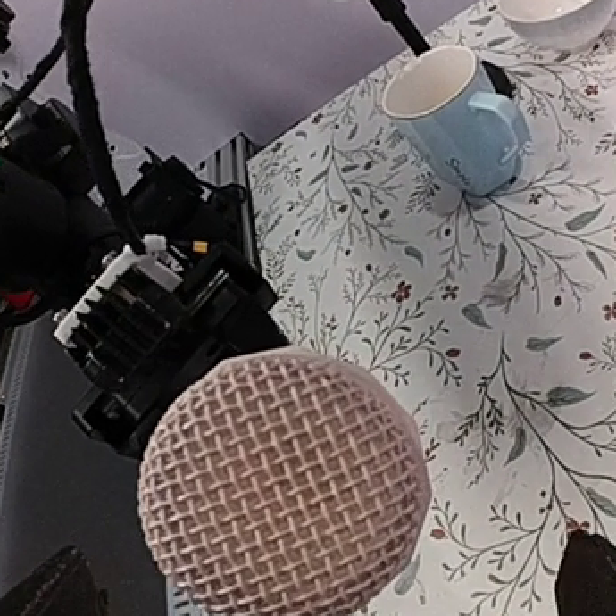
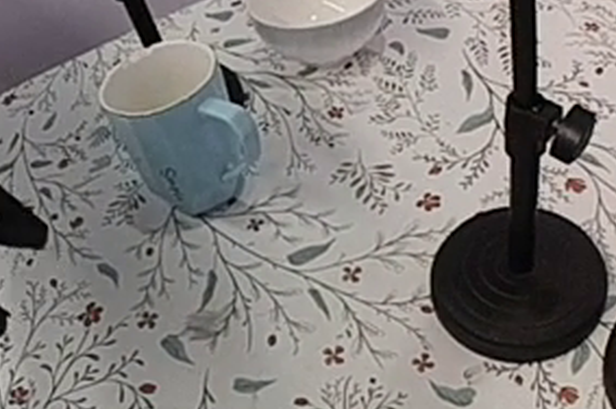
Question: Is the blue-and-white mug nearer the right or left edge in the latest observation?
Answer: Left.

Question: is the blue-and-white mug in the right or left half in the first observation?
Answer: Right.

